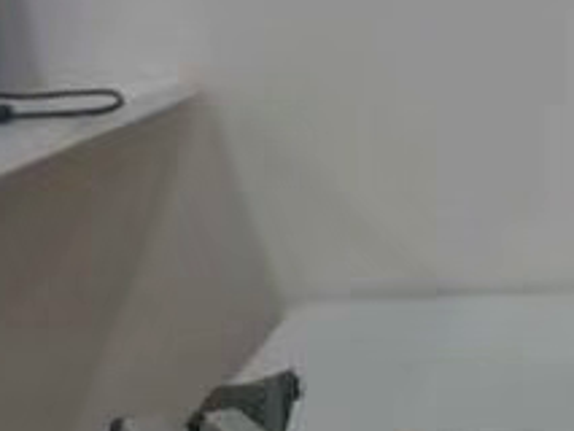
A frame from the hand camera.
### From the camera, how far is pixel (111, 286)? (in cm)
roughly 88.5 cm

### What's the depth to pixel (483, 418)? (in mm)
roughly 563 mm

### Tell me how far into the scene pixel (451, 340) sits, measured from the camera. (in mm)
roughly 674 mm

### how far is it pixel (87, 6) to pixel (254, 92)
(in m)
roughly 0.168 m

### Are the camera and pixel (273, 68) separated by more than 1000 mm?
no

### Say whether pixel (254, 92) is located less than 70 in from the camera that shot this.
yes

